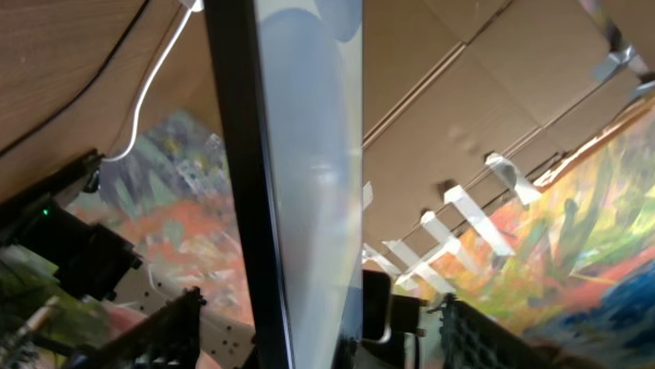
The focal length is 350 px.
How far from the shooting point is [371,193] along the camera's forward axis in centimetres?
105.6

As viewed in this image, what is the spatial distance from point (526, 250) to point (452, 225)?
0.27m

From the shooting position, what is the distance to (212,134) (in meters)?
0.99

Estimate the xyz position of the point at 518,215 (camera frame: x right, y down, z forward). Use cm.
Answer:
(57.9, 9.6, 106.4)

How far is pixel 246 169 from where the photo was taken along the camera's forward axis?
6.8cm

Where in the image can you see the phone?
[302, 179]

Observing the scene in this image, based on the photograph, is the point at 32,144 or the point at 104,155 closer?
the point at 32,144

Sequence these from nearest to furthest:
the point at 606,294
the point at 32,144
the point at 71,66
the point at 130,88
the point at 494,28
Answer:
the point at 71,66
the point at 32,144
the point at 130,88
the point at 494,28
the point at 606,294

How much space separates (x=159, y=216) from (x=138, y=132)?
0.48 metres

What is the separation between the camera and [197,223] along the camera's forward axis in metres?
1.13

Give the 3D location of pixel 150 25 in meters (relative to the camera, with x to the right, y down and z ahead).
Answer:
(-0.223, -0.200, 0.441)

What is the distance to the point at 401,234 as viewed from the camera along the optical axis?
1.12 metres

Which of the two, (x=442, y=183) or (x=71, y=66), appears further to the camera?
(x=442, y=183)

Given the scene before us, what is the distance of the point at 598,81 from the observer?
0.86m

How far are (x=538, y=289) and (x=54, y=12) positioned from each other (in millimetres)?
1428

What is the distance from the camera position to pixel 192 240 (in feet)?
3.82

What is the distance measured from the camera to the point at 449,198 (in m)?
1.04

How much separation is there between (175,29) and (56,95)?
0.20 meters
